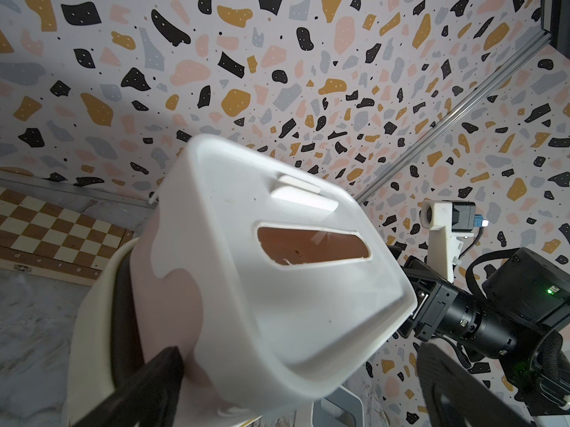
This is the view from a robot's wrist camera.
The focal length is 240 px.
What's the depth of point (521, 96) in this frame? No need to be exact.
66 cm.
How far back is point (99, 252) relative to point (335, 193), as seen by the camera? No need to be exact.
25 cm.
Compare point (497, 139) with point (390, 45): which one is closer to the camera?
Point (390, 45).
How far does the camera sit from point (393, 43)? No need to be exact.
54 cm.
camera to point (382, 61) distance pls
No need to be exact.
57 cm.
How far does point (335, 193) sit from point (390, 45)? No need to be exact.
50 cm.
